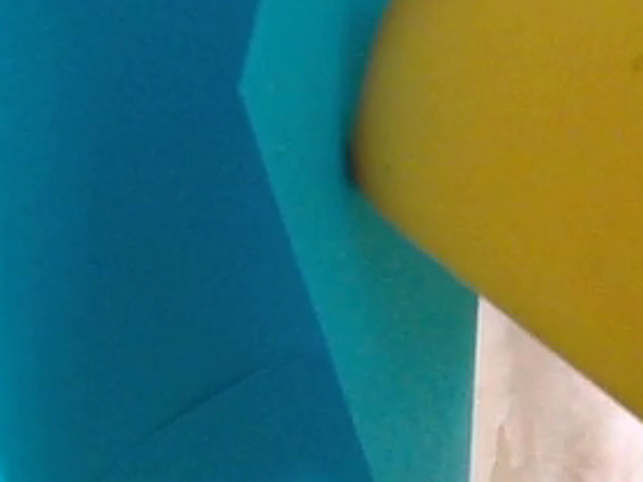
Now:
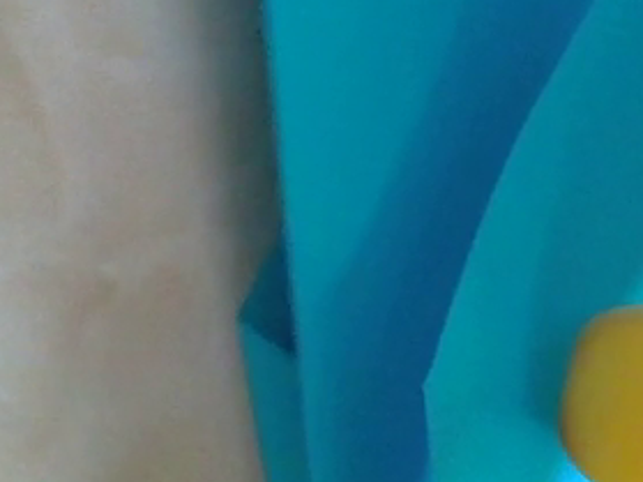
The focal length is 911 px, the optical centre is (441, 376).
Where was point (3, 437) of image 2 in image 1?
out of view
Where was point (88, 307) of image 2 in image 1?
out of view
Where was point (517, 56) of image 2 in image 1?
out of view
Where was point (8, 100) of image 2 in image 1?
out of view
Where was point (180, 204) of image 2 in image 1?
out of view
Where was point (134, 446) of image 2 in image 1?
out of view
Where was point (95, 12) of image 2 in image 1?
out of view
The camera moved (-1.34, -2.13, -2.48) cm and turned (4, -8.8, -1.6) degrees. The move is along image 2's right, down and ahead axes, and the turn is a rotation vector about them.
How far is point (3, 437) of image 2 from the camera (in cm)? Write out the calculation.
Same point in image 1: out of view, so can't triangulate
Estimated depth: about 6.9 cm
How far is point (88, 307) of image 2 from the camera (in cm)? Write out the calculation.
Same point in image 1: out of view, so can't triangulate
Estimated depth: about 7.3 cm
